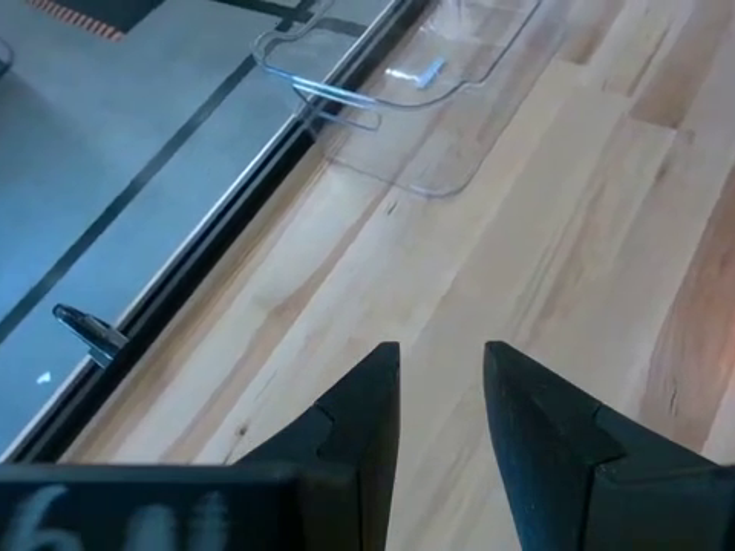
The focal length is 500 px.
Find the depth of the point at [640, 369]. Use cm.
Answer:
28.8 centimeters.
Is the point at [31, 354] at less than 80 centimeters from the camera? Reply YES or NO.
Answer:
NO.
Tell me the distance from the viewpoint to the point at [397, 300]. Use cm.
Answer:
35.5 centimeters.
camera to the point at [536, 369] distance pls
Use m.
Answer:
0.088 meters.
